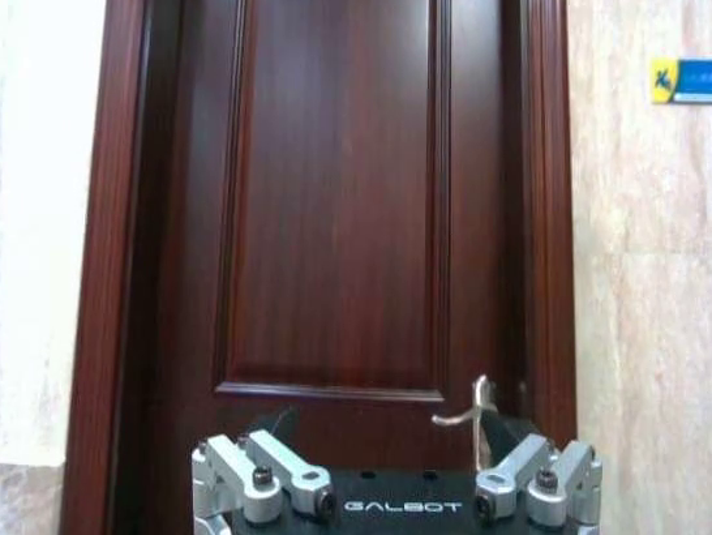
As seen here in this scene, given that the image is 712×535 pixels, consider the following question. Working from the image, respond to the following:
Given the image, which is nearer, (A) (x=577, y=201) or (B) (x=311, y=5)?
(A) (x=577, y=201)

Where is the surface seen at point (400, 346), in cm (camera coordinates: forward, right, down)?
(79.6, 8.6, 11.2)

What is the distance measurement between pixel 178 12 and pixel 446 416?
796 mm

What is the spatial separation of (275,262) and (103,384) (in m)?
0.32

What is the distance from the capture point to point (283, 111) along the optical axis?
0.87 metres

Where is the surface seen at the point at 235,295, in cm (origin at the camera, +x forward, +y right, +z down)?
(81.8, -23.0, 4.0)

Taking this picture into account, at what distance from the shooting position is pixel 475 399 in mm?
763

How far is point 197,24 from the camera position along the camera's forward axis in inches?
35.25

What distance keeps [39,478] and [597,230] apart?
0.95 metres

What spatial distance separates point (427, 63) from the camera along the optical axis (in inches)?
34.39

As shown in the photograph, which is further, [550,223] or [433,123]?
[433,123]

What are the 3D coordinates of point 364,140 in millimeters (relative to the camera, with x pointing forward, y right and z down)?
(858, 18, -192)

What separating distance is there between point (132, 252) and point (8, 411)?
0.27 meters

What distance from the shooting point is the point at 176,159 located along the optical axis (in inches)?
33.38

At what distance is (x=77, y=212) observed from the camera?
74.7cm

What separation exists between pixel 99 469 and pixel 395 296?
0.54 meters

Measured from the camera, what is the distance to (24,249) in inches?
29.06

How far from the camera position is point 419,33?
0.88 m

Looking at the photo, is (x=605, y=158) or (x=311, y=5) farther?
(x=311, y=5)

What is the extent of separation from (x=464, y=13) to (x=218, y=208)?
585 millimetres

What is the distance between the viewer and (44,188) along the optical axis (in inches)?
29.68
